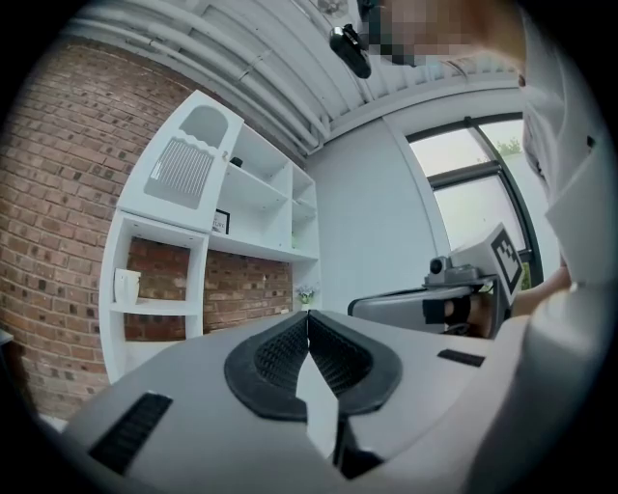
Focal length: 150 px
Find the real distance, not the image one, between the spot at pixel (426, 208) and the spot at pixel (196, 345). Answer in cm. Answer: ~127.9cm.
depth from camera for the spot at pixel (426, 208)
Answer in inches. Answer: ~34.7in.
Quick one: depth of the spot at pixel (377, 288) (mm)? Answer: ~983mm.
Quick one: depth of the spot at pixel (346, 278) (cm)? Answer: ~113.2cm.
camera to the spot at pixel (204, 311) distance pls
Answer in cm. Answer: ~59.8cm.
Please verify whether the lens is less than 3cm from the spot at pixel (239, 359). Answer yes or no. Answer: No.
